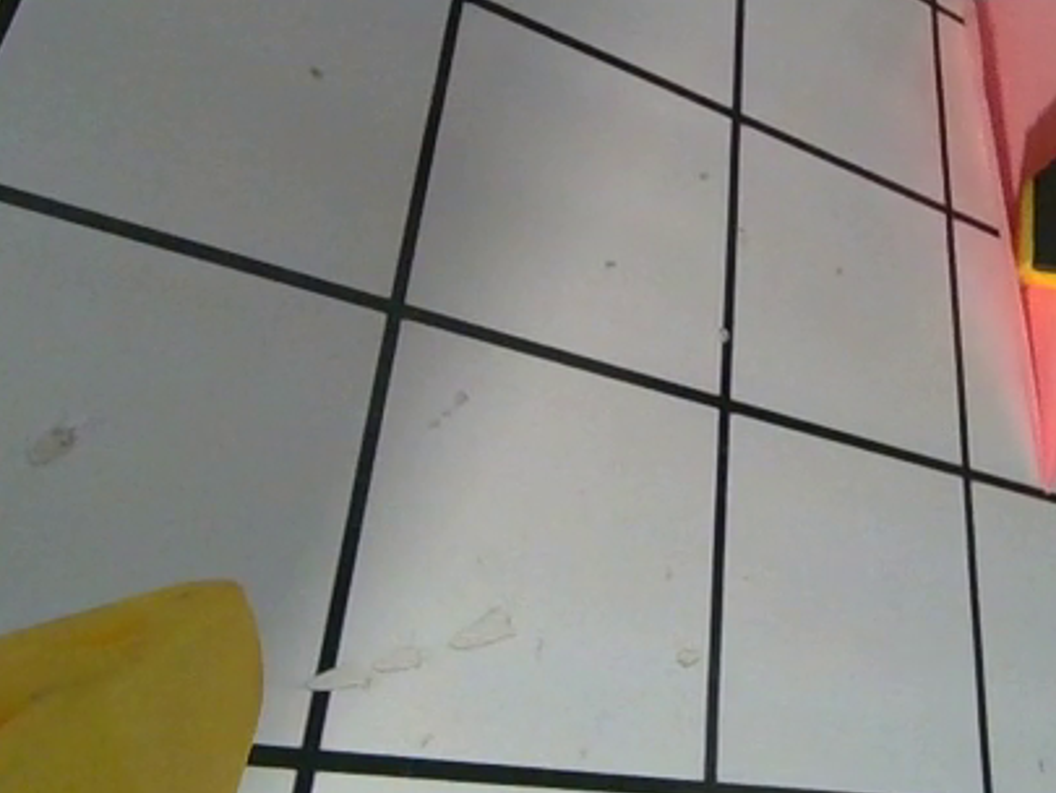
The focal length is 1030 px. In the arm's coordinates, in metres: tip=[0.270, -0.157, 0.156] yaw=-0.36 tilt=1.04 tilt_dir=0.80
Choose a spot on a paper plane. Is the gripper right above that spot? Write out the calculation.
Paper plane: at (1046, 123)
Going straight down, the gripper lands at: (240, 699)
Gap right in the image ~ 0.261 m
Gap up in the image ~ 0.213 m
Image right, in the arm's axes = (cos(yaw), sin(yaw)) = (cos(-0.36), sin(-0.36)) = (0.936, -0.352)
Image up, in the arm's axes = (-sin(yaw), cos(yaw)) = (0.352, 0.936)
Move = gap right * image right + gap up * image up = 0.261 * (0.936, -0.352) + 0.213 * (0.352, 0.936) = (0.319, 0.107) m
Goal = tip + move = (0.270, -0.157) + (0.319, 0.107) = (0.589, -0.050) m
Distance to move = sqrt(0.319**2 + 0.107**2) = 0.336 m
Lined up (within 0.02 m)? 0.336 >= 0.02, so no
